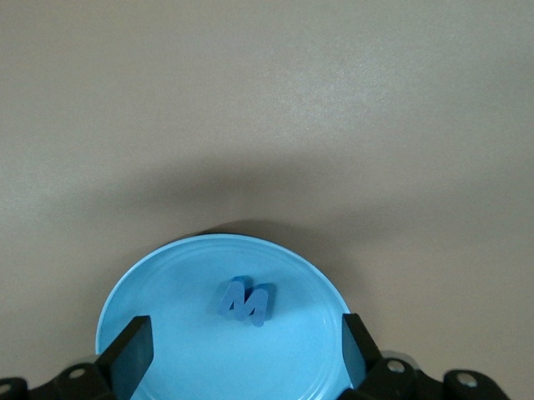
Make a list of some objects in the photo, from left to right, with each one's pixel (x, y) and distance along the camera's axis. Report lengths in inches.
- blue plate: [200, 353], 10.4 in
- blue letter M: [234, 296], 9.7 in

